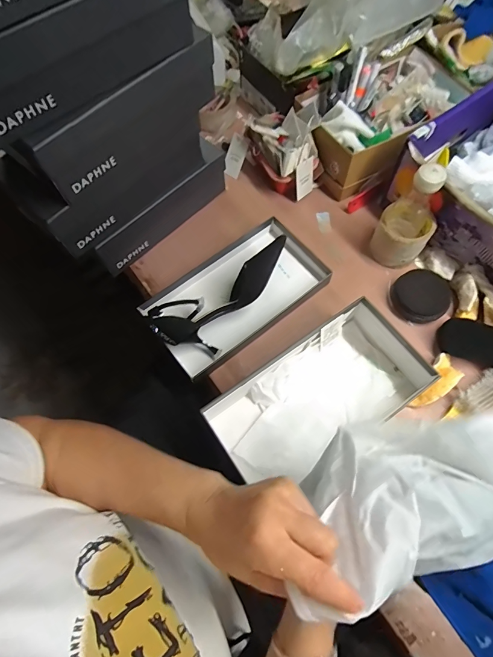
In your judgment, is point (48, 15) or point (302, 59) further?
point (302, 59)

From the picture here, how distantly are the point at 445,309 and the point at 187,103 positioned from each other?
524 mm

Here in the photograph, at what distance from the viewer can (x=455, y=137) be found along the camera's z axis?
686mm

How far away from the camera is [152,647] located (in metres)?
0.243

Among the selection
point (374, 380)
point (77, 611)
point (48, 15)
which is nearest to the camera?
point (77, 611)

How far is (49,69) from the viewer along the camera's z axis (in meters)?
0.370

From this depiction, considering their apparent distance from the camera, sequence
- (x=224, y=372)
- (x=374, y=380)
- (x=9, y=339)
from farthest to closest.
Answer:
(x=9, y=339) → (x=224, y=372) → (x=374, y=380)

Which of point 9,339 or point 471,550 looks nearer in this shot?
point 471,550

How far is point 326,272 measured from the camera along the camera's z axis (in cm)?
62.8

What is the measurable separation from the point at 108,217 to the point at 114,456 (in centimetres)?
38.3

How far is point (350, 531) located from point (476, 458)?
0.505 ft

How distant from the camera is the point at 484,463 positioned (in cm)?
33.8

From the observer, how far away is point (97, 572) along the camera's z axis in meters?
0.249

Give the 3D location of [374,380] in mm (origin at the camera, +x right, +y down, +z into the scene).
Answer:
(200, 80, 559)

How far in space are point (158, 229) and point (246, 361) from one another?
1.021 feet

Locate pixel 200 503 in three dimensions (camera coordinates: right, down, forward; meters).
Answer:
(-0.037, 0.139, 0.284)

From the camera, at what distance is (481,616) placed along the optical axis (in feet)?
1.477

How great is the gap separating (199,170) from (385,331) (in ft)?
1.424

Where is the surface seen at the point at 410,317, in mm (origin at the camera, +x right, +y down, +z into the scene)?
(282, -19, 614)

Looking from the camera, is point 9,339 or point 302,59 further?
point 9,339

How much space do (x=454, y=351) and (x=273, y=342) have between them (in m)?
0.296

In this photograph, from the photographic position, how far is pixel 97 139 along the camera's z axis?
0.464m

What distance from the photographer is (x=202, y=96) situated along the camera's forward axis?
553 millimetres
